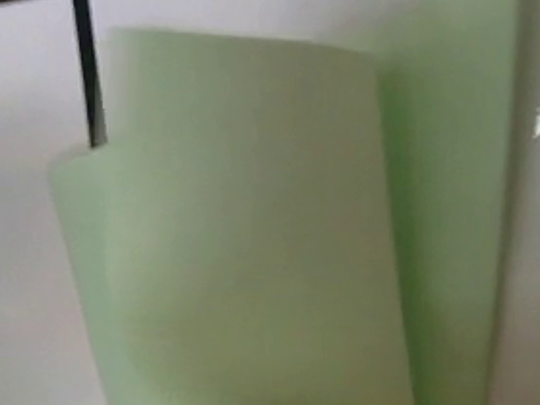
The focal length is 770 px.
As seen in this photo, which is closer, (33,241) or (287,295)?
(287,295)

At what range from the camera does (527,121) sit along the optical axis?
7.7 centimetres

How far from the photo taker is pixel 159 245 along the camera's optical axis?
3.88 inches

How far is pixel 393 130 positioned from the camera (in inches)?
3.39

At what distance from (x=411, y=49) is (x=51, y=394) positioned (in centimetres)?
9.2

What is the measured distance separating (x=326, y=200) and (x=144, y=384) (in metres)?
0.043

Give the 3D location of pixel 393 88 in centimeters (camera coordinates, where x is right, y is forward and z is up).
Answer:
(1.4, 8.5, 1.3)

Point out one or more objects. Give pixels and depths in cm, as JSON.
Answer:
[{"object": "paper", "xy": [266, 262], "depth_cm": 9.2}]

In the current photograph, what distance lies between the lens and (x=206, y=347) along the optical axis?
3.90 inches

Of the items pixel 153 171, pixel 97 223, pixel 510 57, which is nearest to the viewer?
pixel 510 57

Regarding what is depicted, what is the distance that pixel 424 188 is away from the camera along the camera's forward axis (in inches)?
3.36

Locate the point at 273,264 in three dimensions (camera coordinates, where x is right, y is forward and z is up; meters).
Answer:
(0.000, 0.092, -0.007)

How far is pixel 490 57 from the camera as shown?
0.256ft

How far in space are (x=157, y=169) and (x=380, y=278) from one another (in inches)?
1.22

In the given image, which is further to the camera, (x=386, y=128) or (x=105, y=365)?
(x=105, y=365)

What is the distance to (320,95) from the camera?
86 millimetres

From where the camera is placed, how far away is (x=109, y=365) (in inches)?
4.89

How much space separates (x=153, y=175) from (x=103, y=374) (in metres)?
0.045
